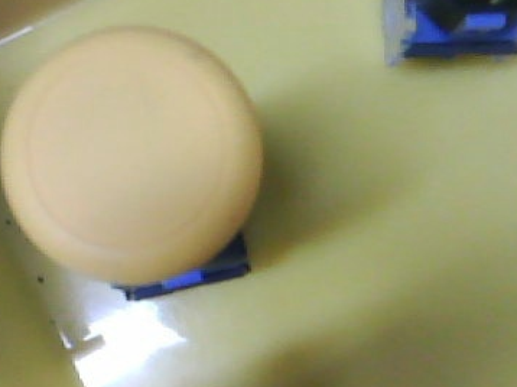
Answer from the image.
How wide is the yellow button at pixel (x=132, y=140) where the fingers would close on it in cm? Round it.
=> 4 centimetres.
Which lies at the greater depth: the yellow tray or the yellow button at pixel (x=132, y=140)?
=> The yellow tray.
